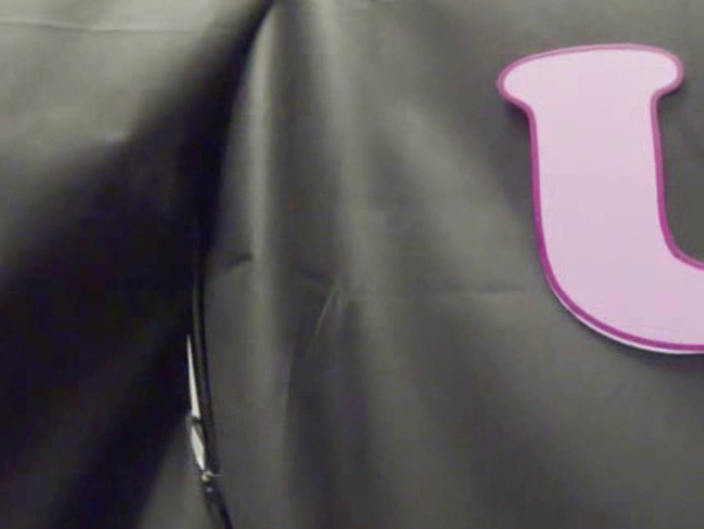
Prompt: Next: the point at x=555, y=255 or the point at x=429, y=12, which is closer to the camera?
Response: point at x=555, y=255

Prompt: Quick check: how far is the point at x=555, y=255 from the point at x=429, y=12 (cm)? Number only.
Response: 30.2

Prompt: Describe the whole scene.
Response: A dark grey or black sheet with folds and creases fills most of the view. On the right is part of a pink, curved, letter-like shape with a darker pink border, cut off by the edge of the photo. On the left, a narrow gap or slit in the sheet shows a few thin bright patches.

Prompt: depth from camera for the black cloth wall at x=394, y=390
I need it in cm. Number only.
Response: 37.8

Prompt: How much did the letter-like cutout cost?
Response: The photo can't show what the cutout cost, so I can't tell.

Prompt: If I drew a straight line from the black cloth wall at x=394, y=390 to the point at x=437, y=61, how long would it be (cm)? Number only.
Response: 31.0

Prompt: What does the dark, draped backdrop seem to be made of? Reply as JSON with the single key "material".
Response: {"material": "fabric or flexible plastic sheeting"}

